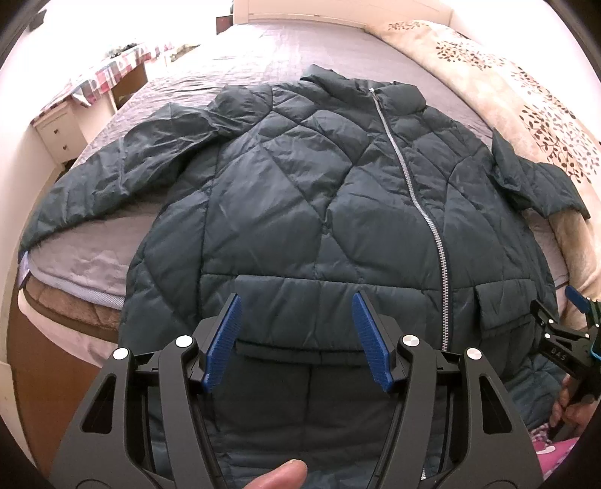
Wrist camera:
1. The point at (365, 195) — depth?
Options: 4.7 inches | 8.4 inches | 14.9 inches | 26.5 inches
8.4 inches
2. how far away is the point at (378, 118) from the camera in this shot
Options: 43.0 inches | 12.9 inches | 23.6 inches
12.9 inches
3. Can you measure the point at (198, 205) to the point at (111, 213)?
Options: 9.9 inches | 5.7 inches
5.7 inches
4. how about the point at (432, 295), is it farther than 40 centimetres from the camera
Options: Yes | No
No
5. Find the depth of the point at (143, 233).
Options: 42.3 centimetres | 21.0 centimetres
21.0 centimetres
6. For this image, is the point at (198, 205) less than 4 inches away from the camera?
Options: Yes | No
No
